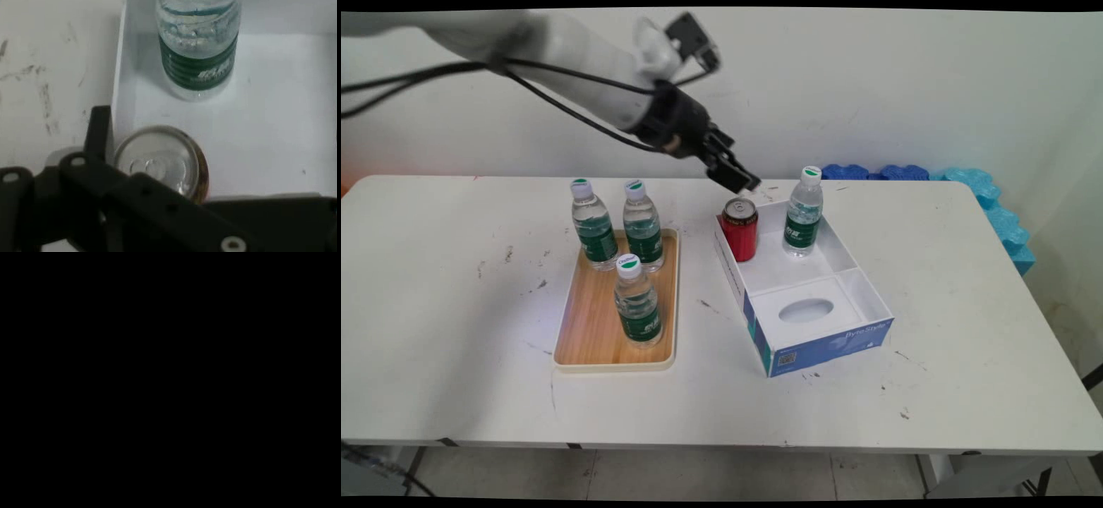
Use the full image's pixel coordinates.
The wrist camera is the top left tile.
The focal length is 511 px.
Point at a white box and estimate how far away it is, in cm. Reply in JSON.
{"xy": [279, 107], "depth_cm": 43.1}
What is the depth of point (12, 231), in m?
0.108
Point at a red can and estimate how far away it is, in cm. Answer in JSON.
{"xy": [161, 164], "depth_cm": 30.4}
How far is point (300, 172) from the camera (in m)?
0.405
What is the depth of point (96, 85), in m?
0.465
